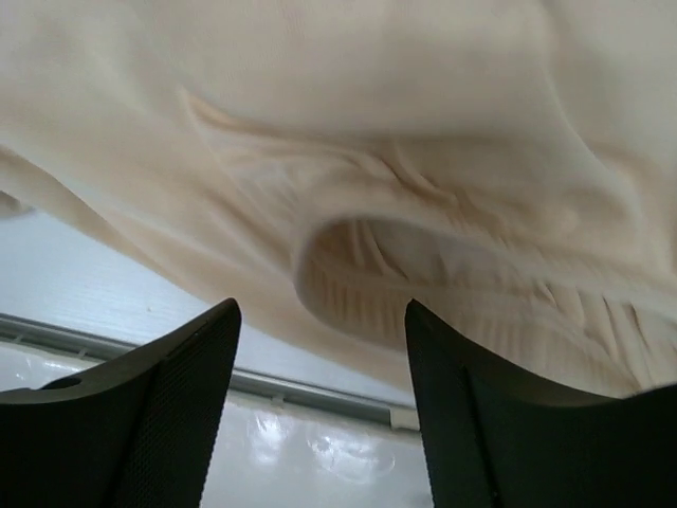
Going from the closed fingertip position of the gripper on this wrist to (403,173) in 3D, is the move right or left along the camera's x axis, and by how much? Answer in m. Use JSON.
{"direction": "right", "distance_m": 0.033}

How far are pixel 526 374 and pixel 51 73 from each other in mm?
209

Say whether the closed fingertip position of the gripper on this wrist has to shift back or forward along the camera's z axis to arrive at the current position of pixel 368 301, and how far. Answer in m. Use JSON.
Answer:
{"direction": "forward", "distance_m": 0.049}

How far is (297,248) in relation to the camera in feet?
0.602

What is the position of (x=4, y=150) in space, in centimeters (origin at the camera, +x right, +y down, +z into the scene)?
(-16.2, -5.3, 19.9)

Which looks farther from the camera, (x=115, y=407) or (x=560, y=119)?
(x=560, y=119)

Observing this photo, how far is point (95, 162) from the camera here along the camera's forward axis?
0.640 ft

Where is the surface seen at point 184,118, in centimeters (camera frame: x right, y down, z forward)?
(-6.5, -6.0, 17.3)

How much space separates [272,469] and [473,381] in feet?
0.989

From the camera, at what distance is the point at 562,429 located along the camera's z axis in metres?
0.047

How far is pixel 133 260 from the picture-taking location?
0.754 feet

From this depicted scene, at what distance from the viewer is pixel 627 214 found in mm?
164

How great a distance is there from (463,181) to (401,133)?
33 mm

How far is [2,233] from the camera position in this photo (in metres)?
0.236

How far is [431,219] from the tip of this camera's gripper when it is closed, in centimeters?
5.8

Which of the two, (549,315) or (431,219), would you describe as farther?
(549,315)

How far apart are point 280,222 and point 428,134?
3.09 inches

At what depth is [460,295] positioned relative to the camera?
201mm

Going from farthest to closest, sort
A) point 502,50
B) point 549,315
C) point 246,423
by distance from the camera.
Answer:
point 246,423, point 549,315, point 502,50

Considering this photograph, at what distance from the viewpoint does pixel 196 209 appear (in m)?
0.201

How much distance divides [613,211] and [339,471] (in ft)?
0.852

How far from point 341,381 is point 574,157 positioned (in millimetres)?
179

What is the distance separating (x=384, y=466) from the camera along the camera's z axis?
0.985 feet

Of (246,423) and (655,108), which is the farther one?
(246,423)

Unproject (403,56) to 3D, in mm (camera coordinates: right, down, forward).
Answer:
(23, -72, 146)

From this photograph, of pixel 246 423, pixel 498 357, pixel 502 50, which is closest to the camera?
pixel 498 357

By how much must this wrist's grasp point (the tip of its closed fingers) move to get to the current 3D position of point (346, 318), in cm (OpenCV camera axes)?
(1.0, 1.0, 4.3)
